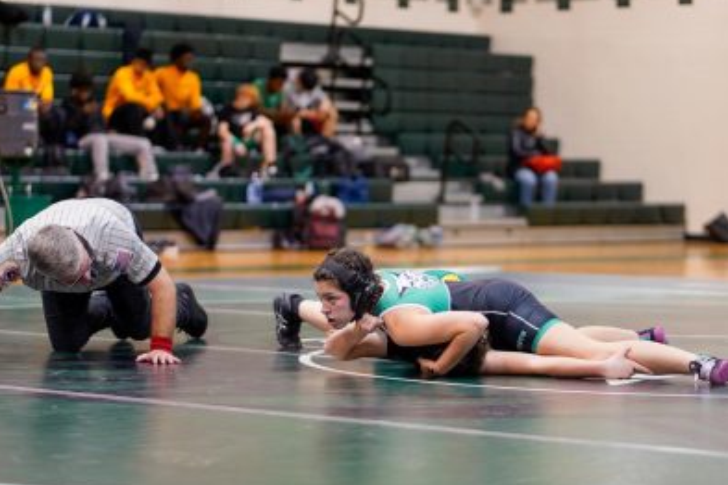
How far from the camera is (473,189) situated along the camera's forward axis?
28019mm

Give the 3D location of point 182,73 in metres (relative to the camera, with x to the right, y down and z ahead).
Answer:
(-2.19, -2.05, 24.88)

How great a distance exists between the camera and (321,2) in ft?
96.6

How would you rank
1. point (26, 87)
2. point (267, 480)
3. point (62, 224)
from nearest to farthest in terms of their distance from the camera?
point (267, 480) < point (62, 224) < point (26, 87)

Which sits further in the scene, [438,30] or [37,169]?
[438,30]

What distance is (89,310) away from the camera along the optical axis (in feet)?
35.8

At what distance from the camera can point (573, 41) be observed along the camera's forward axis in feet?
100

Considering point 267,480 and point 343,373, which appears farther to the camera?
point 343,373

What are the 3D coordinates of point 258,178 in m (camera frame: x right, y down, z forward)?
(-1.27, -0.77, 24.81)

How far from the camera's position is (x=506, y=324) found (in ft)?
32.1

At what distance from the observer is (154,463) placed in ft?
23.1

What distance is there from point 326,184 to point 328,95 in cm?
368

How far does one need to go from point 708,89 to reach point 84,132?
9.85 m

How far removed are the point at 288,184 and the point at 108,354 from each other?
14.0 metres

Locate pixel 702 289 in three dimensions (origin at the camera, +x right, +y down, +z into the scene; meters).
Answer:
(2.86, 0.40, 17.27)

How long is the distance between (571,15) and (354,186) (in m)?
6.52

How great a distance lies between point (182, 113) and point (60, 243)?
1558cm

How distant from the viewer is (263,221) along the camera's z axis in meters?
24.4

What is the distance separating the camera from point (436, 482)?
6659 mm

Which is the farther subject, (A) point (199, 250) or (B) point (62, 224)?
(A) point (199, 250)

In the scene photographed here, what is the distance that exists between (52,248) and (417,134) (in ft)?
64.9

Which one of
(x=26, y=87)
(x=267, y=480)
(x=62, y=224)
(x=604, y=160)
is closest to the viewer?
(x=267, y=480)

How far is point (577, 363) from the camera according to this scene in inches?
379
